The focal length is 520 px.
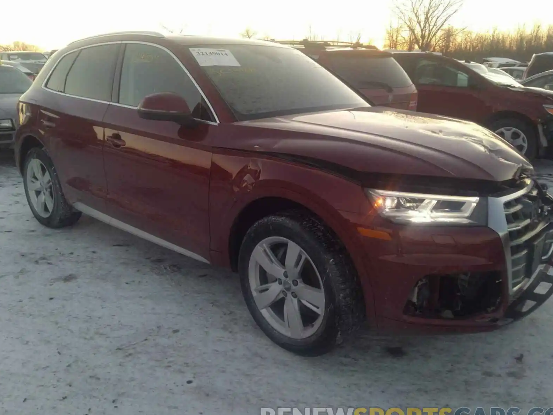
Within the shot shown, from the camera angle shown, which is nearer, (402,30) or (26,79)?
(26,79)

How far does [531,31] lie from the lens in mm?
45706

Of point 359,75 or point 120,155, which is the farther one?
point 359,75

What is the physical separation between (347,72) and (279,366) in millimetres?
4653

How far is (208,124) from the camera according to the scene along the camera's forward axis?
3017 mm

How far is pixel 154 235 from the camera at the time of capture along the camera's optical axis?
3495 mm

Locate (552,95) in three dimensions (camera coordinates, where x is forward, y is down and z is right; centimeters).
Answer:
(744, -160, 393)

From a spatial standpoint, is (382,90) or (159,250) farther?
(382,90)

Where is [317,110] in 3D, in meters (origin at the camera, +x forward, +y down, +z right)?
(3.39, -0.63, 0.27)

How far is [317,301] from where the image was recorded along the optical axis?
102 inches

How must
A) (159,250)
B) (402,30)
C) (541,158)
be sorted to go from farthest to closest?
1. (402,30)
2. (541,158)
3. (159,250)

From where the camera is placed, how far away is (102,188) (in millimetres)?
3836

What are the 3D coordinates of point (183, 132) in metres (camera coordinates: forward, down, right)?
(3.11, -0.45, -0.56)

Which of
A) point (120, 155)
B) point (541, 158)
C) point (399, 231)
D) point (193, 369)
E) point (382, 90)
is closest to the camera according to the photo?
point (399, 231)

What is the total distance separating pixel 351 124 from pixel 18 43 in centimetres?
6796

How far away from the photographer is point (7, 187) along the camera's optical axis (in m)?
6.25

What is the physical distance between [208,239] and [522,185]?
1.72m

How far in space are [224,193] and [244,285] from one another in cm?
53

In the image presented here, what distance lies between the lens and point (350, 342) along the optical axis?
116 inches

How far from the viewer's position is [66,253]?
418 cm

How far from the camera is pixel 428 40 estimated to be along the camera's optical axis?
42.7 m

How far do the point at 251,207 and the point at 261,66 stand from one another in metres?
1.21

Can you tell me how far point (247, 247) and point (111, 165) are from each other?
1.39 metres
